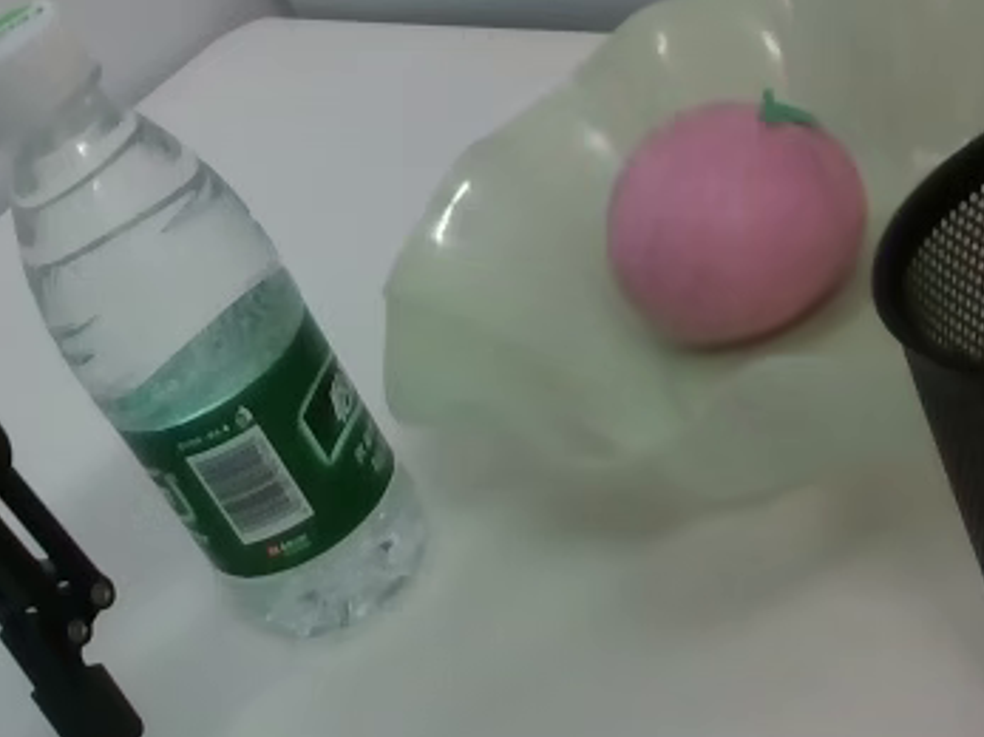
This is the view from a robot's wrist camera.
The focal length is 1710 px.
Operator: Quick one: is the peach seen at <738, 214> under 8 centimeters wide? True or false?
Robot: true
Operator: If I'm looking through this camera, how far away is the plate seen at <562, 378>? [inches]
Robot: 18.9 inches
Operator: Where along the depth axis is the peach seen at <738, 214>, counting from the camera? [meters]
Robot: 0.436 meters
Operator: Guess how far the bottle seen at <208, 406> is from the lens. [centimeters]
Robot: 42.3 centimeters
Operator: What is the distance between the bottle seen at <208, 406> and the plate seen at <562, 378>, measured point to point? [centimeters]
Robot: 11.5 centimeters
